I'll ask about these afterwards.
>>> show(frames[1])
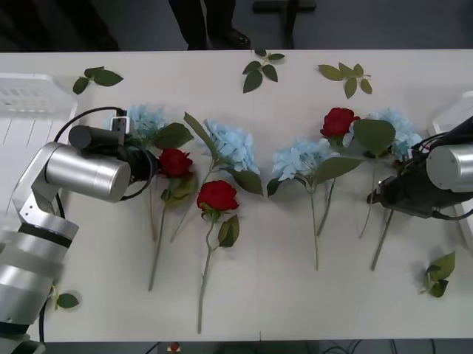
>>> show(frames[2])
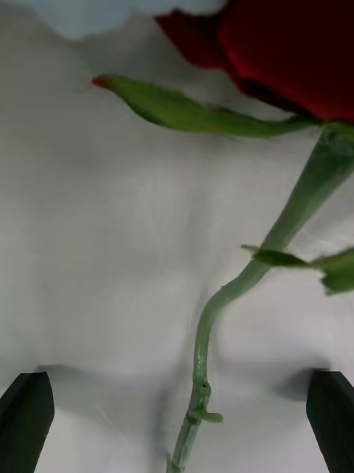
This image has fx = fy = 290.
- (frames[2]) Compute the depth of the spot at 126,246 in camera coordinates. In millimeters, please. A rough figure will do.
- 83 millimeters
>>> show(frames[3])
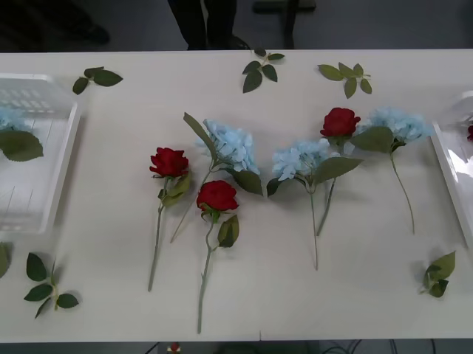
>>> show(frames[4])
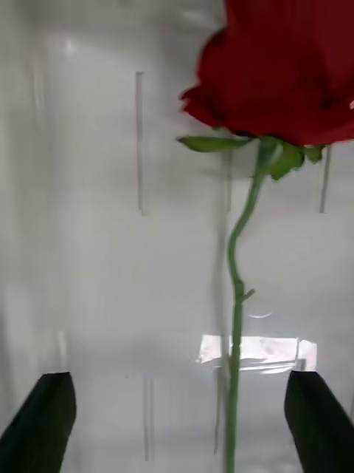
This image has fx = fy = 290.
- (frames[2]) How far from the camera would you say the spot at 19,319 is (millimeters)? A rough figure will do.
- 94 millimeters
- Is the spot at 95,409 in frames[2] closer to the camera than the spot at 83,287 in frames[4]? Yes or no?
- yes
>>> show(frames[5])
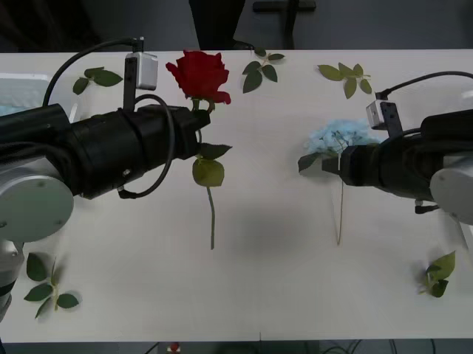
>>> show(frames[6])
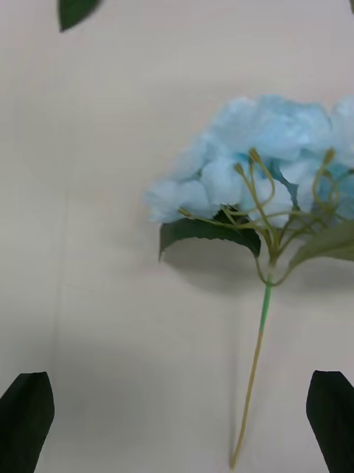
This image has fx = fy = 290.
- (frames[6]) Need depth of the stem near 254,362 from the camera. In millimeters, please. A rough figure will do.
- 238 millimeters
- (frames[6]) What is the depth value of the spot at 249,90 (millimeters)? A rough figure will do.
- 249 millimeters
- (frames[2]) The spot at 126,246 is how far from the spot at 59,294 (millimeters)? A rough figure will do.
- 28 millimeters
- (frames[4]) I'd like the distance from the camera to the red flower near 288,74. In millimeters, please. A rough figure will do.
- 102 millimeters
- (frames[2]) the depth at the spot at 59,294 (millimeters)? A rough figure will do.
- 90 millimeters
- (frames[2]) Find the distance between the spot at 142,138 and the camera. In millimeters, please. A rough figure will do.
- 72 millimeters
